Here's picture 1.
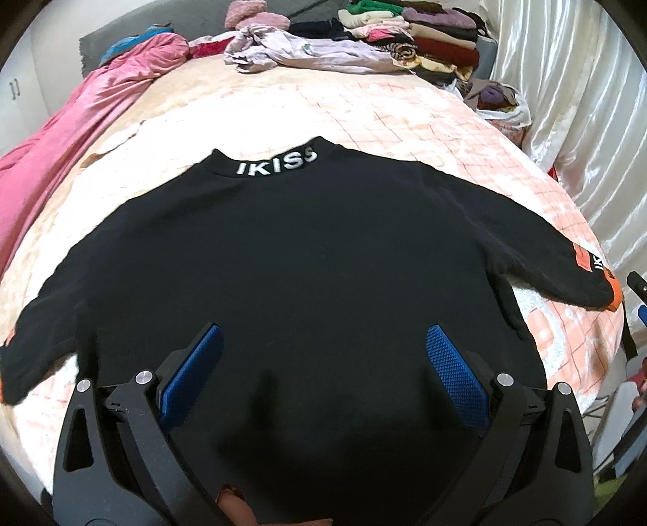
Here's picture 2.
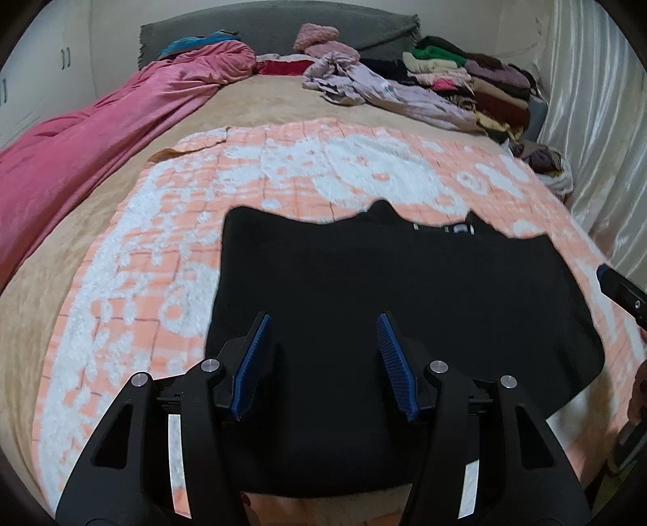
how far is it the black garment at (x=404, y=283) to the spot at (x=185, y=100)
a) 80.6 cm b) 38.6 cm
a) 80.6 cm
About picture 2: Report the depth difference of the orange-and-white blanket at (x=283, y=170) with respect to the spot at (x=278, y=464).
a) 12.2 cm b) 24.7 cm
b) 24.7 cm
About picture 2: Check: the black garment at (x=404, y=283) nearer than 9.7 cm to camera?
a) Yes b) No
b) No
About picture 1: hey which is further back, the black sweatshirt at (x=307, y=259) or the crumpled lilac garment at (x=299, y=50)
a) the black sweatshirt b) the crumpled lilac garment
b) the crumpled lilac garment
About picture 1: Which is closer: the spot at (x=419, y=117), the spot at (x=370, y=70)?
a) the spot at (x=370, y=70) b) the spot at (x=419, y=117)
b) the spot at (x=419, y=117)
